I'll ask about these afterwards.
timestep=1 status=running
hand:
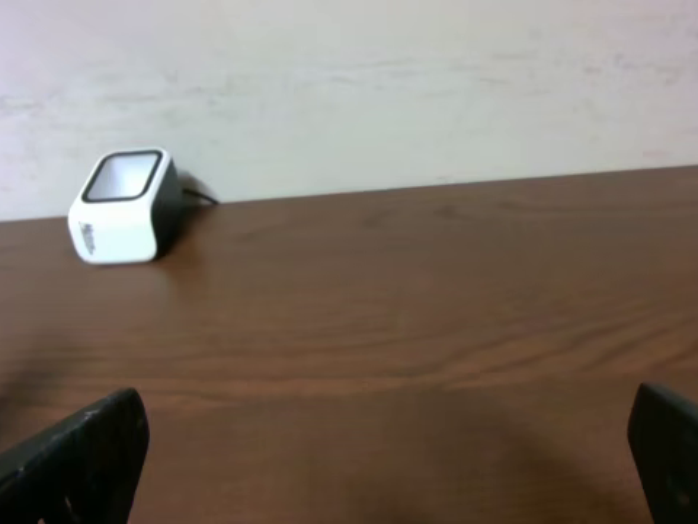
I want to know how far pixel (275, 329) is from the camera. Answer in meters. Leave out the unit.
0.391
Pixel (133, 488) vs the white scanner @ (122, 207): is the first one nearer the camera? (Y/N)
Y.
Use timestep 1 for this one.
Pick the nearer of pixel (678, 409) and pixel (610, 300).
pixel (678, 409)
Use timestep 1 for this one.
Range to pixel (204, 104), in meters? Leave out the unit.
0.568
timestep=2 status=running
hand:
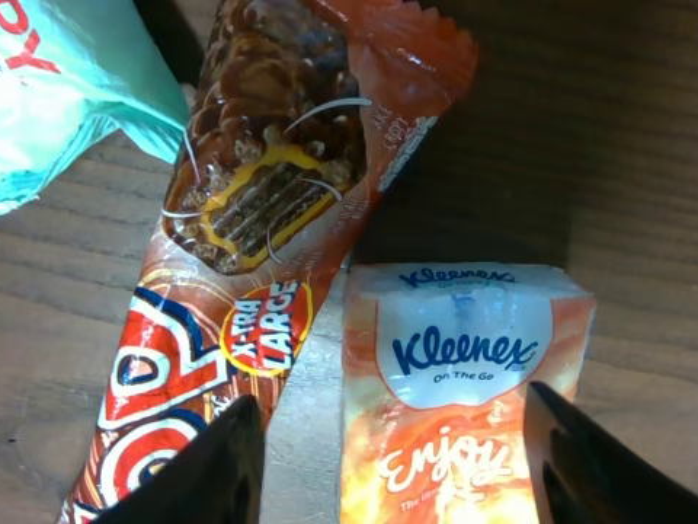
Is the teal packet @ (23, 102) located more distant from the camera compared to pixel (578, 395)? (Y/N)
N.
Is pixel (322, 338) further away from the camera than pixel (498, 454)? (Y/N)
Y.
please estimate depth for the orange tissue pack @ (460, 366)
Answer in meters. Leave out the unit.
0.094
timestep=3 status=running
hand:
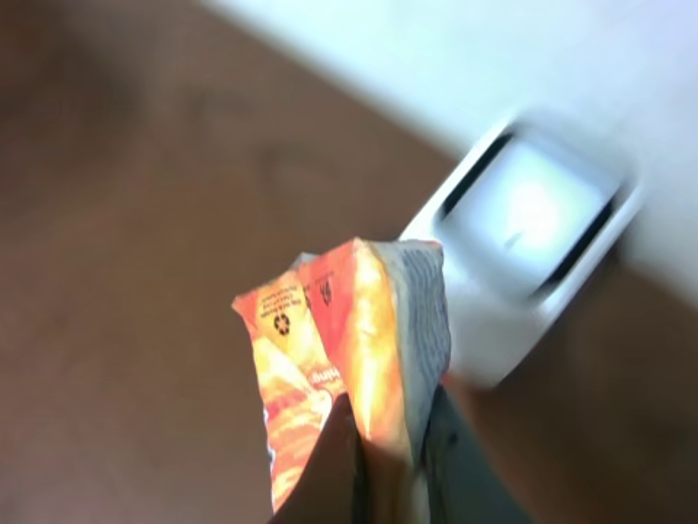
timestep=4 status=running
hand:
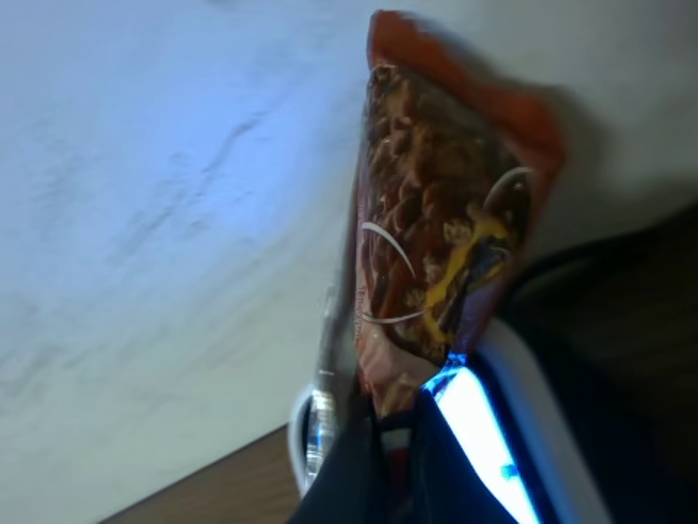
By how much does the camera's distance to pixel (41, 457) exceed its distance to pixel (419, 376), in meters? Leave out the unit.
0.199
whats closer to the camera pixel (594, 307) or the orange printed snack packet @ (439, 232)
orange printed snack packet @ (439, 232)
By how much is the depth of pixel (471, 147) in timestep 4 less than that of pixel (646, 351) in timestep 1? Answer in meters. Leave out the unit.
0.235
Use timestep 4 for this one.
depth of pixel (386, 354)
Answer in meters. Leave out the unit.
0.082
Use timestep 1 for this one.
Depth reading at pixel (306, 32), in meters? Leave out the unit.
0.525
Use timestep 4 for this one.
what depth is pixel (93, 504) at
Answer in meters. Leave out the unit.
0.385
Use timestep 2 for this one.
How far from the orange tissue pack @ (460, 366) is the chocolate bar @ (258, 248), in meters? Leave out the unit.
0.047
